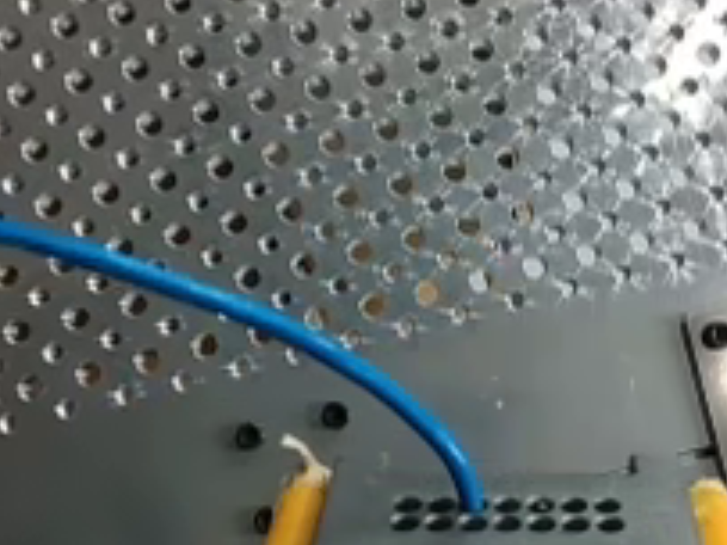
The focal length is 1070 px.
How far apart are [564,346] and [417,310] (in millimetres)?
54

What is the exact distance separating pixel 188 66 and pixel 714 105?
190mm

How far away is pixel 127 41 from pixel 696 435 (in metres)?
0.24

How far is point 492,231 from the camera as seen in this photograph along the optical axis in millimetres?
384

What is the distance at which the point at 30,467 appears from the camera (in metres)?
0.38

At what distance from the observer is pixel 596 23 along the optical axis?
0.39m

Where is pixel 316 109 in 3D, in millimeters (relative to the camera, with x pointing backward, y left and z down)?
(-392, 16, -57)

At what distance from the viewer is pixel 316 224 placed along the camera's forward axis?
1.273ft

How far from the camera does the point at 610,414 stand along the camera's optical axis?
1.227ft

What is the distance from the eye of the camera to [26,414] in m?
0.39

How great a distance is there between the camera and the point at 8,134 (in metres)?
0.40

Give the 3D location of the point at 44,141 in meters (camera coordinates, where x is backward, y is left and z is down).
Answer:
(-0.397, 0.110, -0.045)

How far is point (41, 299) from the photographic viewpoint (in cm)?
39.5

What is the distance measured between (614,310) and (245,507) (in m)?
0.15

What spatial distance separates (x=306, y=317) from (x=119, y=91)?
102 millimetres

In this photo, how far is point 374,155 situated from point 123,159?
8.8 cm

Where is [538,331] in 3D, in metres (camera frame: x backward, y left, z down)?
(-0.379, -0.062, 0.021)

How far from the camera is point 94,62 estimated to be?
39.9cm
